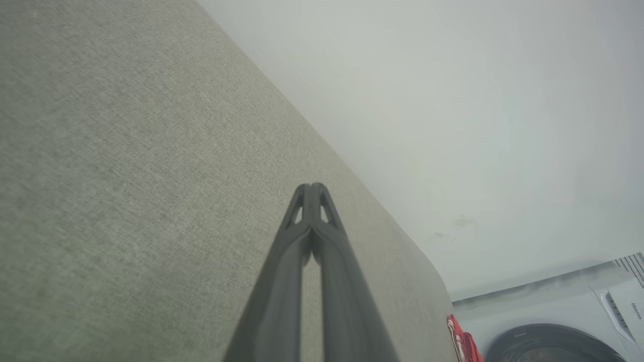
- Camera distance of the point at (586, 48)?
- 20.4 in or so.
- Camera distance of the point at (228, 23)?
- 21.9 in or so.
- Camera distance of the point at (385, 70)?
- 23.3 in or so.
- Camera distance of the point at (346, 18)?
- 21.0 in or so.
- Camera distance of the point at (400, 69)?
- 23.1 in or so.
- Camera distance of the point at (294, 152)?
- 13.0 in or so.
